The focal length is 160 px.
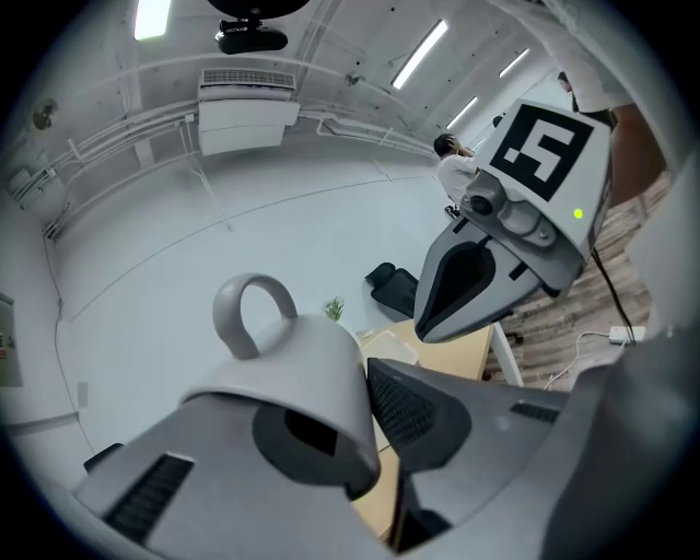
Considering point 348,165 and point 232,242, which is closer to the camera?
point 232,242

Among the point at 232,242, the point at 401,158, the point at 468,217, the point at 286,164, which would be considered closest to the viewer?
the point at 468,217

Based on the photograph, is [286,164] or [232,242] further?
[286,164]

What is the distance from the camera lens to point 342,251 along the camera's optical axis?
161.1 cm

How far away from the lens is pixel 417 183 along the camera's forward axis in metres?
3.260

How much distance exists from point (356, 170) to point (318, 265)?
1.867 metres

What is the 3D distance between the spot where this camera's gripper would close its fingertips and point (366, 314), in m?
1.382

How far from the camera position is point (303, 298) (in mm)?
1264

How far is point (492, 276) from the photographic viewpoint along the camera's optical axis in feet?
0.317

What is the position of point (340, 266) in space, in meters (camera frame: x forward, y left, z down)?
(1.532, 0.106, -0.112)

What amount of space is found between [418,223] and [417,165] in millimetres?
2676

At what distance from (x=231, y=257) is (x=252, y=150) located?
1.583 meters

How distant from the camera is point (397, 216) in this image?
2310mm

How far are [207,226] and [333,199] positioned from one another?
1340mm

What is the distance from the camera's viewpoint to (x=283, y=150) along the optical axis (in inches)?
71.81

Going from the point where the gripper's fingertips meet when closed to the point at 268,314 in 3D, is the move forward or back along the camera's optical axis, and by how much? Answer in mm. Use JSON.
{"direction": "forward", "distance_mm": 994}

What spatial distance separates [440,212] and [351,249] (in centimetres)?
269.3

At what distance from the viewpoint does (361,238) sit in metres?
1.791

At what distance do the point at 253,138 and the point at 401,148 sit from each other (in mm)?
3030

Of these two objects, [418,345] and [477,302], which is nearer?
[477,302]

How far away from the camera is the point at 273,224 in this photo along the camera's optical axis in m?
1.382

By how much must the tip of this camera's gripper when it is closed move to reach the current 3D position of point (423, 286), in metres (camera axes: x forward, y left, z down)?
(0.038, -0.060, -0.046)

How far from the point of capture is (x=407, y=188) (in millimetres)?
2879

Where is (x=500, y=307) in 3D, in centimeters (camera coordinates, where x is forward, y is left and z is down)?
(8.6, -9.7, 2.0)

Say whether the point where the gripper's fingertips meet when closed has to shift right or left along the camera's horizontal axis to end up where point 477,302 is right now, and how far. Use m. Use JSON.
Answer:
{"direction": "right", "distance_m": 0.081}

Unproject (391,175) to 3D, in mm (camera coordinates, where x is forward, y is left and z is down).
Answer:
(2801, -741, -1956)

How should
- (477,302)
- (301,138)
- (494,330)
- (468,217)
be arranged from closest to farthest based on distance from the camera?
(477,302) < (468,217) < (494,330) < (301,138)
